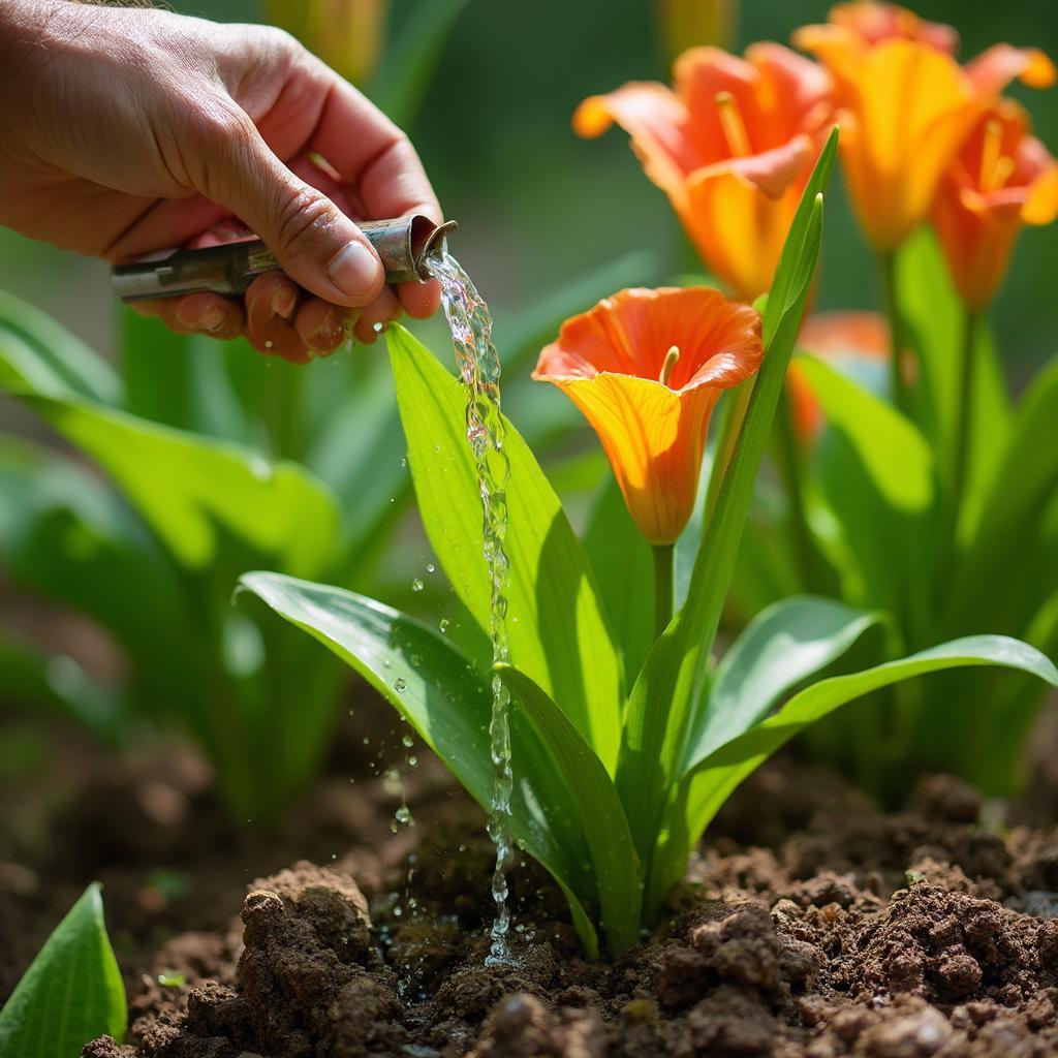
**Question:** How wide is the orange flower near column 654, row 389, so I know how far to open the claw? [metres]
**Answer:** 0.074 m

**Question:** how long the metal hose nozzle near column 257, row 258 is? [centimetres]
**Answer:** 11.3 cm

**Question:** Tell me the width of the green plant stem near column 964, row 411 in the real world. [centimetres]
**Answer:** 0.6 cm

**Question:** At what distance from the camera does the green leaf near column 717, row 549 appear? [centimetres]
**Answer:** 59.3 cm

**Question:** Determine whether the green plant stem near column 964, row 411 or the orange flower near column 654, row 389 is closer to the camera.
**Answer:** the orange flower

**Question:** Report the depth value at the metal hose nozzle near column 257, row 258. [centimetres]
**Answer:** 63.4 cm

